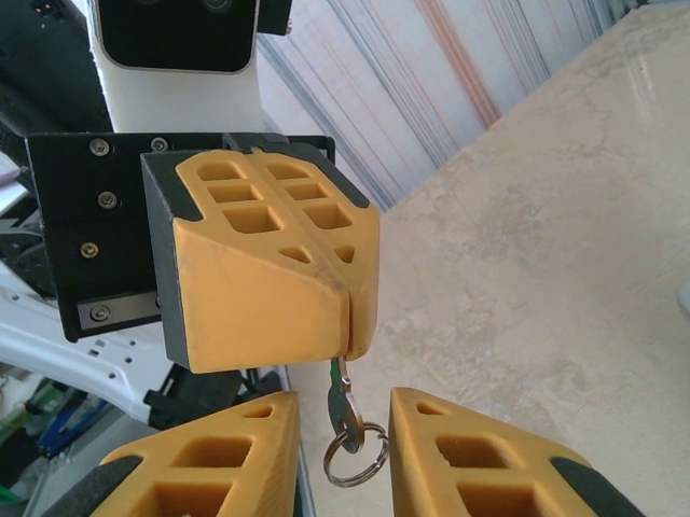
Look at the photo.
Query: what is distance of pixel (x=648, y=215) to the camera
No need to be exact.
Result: 37 centimetres
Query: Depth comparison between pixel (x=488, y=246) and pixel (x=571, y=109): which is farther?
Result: pixel (x=571, y=109)
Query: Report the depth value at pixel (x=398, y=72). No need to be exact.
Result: 65 centimetres
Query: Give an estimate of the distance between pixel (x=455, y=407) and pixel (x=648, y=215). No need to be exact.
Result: 39 centimetres
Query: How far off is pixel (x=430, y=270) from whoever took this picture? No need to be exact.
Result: 51 centimetres
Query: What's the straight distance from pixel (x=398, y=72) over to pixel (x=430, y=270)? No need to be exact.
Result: 33 centimetres
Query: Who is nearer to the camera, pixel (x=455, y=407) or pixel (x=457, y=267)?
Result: pixel (x=455, y=407)
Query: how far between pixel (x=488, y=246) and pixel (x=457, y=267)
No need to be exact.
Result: 4 centimetres
